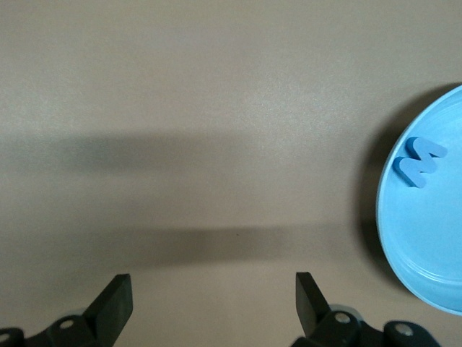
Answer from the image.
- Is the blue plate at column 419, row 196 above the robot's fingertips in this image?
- Yes.
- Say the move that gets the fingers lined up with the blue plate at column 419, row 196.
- You'd go 6.8 inches to the right and 1.3 inches up.
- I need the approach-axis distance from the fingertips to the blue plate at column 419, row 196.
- 3.0 inches more.
